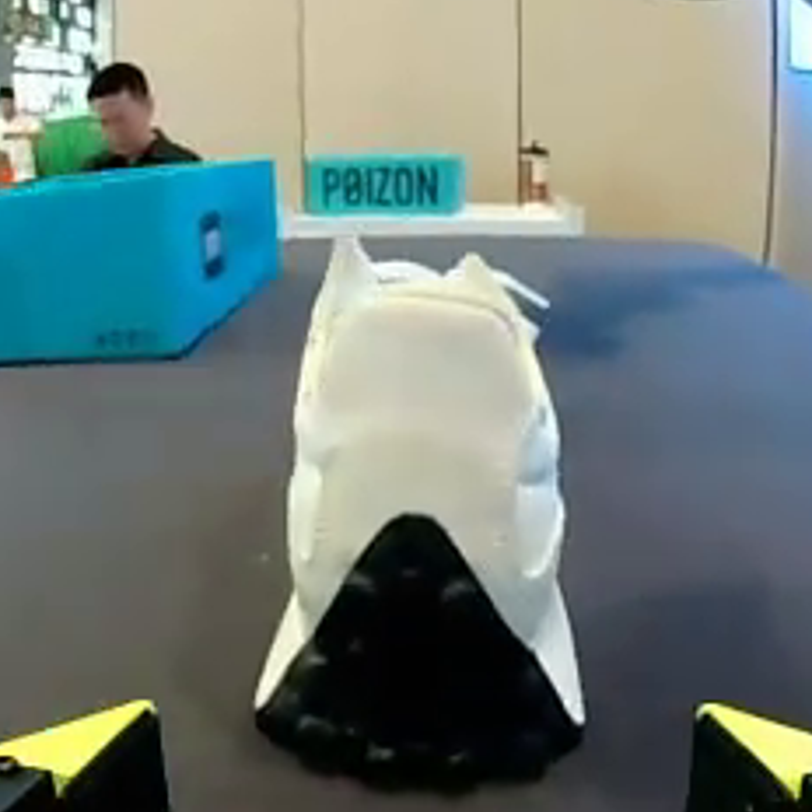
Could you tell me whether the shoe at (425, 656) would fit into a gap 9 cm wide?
Yes.
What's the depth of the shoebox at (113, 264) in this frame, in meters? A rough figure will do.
0.51 m.
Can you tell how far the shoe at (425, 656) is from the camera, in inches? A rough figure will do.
7 in.
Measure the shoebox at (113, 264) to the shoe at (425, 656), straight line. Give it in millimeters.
450 mm.
